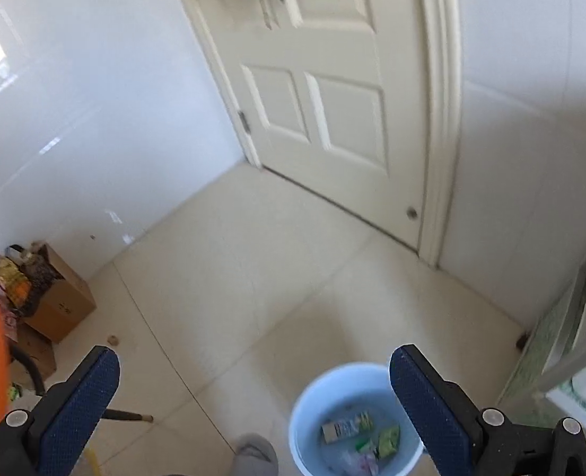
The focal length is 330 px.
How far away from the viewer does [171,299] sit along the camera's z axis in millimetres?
1120

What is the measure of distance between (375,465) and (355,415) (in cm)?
13.8

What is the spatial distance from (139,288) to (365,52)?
113.4 centimetres

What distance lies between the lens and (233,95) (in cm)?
127.2

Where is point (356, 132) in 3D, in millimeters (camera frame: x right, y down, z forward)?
(189, -307, 916)

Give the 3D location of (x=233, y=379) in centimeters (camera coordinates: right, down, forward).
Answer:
(-16.7, 41.3, 88.4)

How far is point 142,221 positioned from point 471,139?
4.316 feet

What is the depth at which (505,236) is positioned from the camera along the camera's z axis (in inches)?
27.13

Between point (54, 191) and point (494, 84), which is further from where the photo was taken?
point (54, 191)

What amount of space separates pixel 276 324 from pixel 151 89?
3.311 feet

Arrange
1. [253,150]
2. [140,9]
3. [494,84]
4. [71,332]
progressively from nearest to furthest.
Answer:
[494,84]
[140,9]
[71,332]
[253,150]

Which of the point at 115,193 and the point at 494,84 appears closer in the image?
the point at 494,84

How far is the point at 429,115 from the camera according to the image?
0.658 m

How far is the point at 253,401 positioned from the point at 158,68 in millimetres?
1242

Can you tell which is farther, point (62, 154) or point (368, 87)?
point (62, 154)

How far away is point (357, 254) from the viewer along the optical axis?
1.098 metres

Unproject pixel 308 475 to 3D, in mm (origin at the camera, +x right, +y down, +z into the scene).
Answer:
(40, 405, 457)

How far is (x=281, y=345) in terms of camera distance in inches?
36.75

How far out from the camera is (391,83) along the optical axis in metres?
0.693

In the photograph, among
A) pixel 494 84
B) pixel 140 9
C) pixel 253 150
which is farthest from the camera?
pixel 253 150

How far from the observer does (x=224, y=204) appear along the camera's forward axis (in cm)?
140.6

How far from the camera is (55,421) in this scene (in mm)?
56

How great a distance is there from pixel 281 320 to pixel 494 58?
0.894 meters
